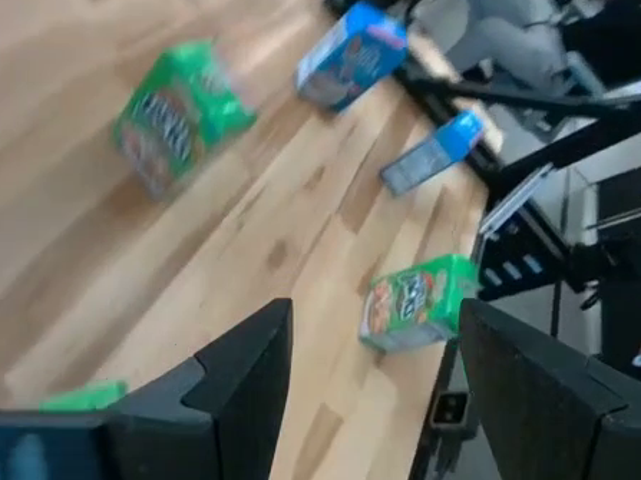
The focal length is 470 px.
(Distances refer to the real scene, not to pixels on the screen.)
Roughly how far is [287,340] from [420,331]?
0.380 metres

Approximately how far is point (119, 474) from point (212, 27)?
564mm

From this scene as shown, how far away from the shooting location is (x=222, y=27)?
1.764 ft

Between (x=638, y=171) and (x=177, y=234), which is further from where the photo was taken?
(x=638, y=171)

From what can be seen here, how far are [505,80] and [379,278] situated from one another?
1.945 meters

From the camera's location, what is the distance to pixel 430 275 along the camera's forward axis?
0.468 meters

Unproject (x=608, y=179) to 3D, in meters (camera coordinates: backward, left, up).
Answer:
(-3.651, -2.344, 0.490)

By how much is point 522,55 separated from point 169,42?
1.965 m

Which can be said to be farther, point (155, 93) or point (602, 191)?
point (602, 191)

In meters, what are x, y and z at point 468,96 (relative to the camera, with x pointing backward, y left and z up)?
(-0.708, -0.229, 0.222)

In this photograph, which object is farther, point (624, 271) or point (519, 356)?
point (624, 271)

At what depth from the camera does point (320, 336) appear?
475 millimetres

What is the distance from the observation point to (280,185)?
51.0 cm

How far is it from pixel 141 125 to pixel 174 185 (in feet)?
0.180

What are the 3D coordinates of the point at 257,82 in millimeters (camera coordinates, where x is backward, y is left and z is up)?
(-542, 73, 183)

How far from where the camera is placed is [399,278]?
507mm

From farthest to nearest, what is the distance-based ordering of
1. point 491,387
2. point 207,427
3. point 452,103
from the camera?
point 452,103 > point 491,387 > point 207,427

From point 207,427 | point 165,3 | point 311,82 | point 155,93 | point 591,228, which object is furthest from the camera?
point 591,228

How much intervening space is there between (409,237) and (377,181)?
0.281 feet

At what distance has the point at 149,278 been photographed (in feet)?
1.276

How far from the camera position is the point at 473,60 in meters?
2.163

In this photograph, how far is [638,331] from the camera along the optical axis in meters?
2.405

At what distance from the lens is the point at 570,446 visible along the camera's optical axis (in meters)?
0.063
